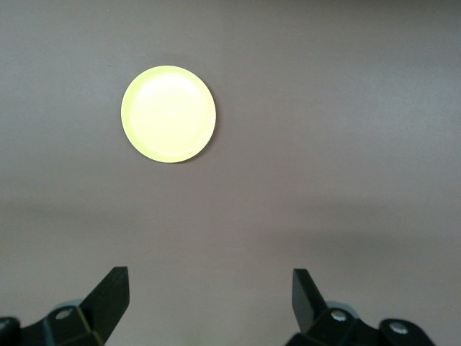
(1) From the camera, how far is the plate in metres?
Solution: 0.548 m
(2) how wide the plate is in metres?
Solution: 0.183 m
